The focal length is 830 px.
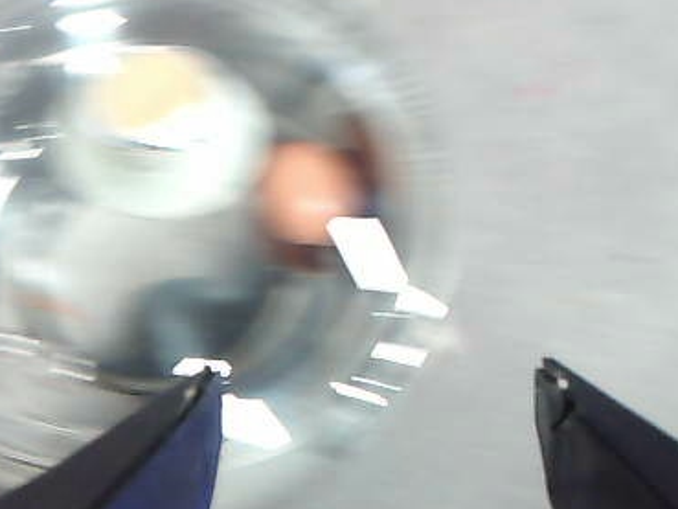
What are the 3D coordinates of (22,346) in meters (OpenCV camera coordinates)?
(-0.144, 0.042, 0.392)

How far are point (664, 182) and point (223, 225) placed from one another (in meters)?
0.287

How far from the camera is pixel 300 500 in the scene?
433 millimetres

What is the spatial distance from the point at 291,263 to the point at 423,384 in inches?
3.97

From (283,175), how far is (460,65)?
0.627ft

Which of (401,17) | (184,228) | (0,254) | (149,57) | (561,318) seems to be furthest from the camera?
(401,17)

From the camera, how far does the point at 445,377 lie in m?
0.467

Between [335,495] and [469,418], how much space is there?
8.5cm

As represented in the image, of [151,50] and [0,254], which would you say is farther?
[0,254]

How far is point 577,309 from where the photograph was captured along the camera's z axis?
19.40 inches

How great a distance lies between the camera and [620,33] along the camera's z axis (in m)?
0.578

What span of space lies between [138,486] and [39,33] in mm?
310

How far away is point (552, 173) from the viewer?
527 mm

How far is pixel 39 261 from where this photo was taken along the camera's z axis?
1.360ft

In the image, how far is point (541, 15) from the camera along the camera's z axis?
1.888 feet

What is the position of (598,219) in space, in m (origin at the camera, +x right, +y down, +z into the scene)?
(0.163, -0.022, 0.518)

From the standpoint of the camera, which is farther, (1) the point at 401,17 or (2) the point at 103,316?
(1) the point at 401,17

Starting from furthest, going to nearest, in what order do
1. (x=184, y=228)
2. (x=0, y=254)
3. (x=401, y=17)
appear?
(x=401, y=17) > (x=184, y=228) > (x=0, y=254)

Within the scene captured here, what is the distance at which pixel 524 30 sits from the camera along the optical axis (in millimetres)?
569

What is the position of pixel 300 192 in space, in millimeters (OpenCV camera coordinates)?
(-19, -31, 418)

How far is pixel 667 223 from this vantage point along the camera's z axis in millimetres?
523

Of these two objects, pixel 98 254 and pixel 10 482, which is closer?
pixel 10 482

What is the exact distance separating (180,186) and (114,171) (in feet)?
0.078
